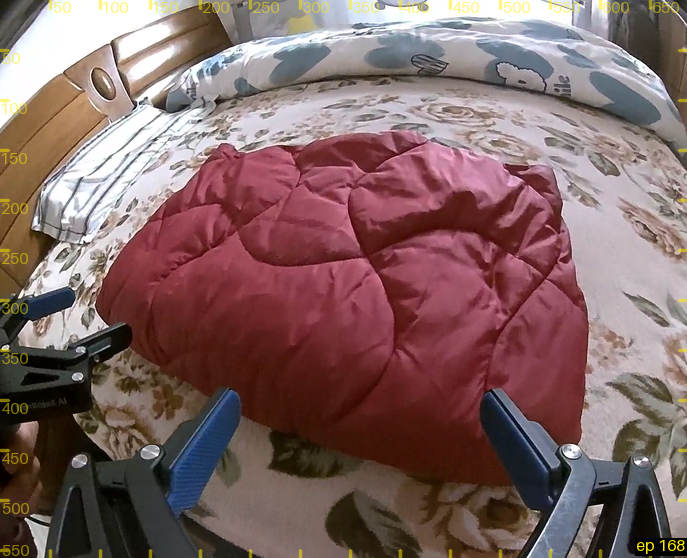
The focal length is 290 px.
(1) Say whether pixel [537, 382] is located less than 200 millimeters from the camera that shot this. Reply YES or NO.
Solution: YES
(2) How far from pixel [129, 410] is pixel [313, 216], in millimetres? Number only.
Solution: 309
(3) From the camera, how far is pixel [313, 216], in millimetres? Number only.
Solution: 230
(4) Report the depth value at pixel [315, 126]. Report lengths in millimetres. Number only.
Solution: 578
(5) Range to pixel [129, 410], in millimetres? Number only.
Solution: 255
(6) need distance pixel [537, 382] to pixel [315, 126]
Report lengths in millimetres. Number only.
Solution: 614
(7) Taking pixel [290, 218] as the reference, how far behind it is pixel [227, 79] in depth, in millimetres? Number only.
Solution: 630
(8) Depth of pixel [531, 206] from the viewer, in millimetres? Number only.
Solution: 223
